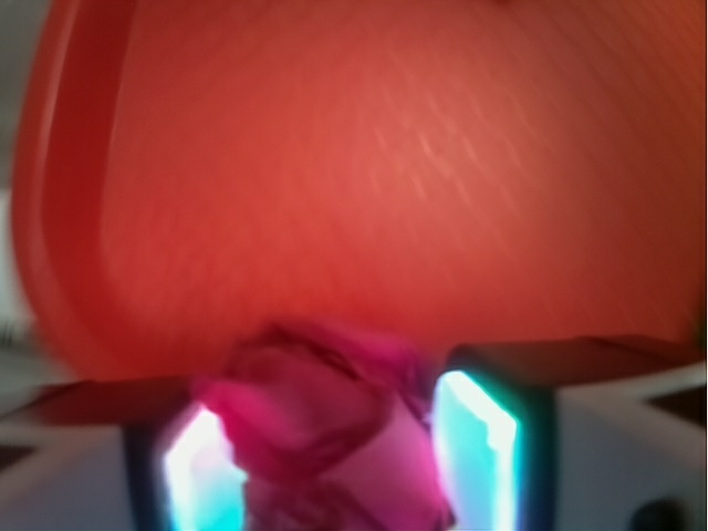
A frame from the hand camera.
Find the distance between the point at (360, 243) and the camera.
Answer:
0.113 m
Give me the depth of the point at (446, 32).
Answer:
0.109 m
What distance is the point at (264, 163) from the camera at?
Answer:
0.114 m
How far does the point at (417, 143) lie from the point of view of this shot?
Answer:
0.111 m
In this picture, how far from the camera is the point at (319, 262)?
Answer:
0.114 m
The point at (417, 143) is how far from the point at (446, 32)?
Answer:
0.036 m
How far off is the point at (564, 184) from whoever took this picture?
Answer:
0.108 m
